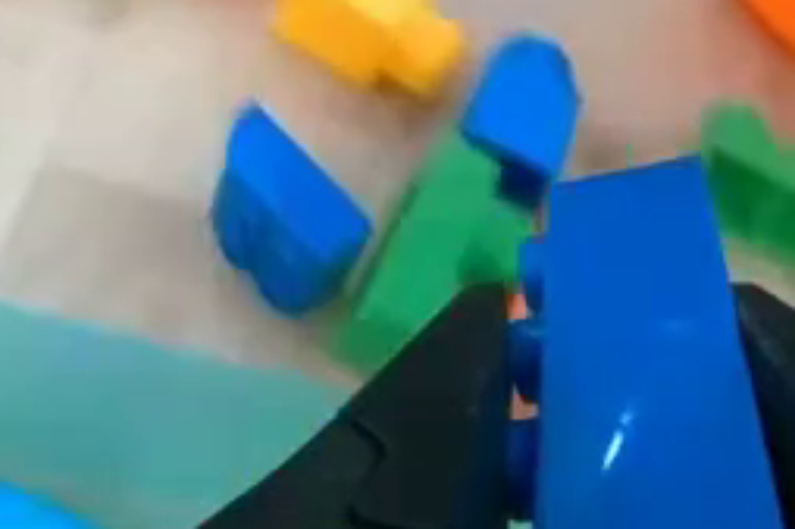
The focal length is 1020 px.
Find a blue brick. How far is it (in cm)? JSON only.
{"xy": [289, 220], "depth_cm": 25.5}
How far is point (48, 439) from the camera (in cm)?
21.7
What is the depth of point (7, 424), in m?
0.211
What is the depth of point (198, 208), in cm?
28.3
